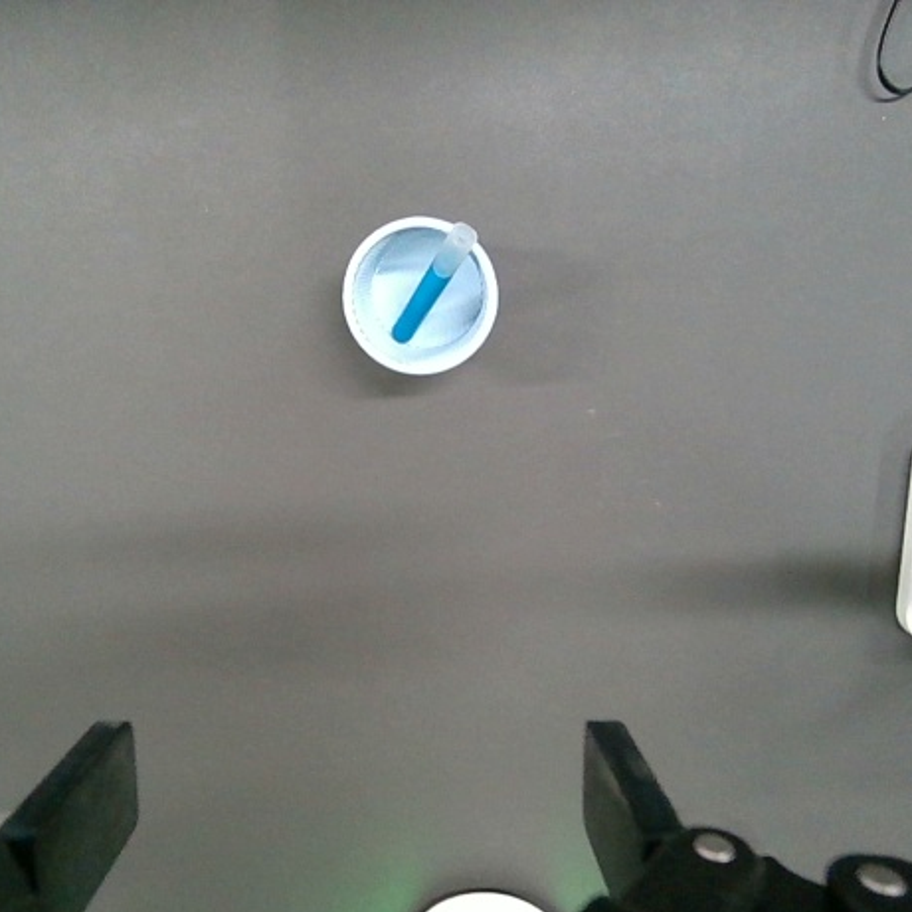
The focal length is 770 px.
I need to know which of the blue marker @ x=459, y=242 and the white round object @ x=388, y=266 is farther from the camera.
The white round object
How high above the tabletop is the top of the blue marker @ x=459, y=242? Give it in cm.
11.0 centimetres
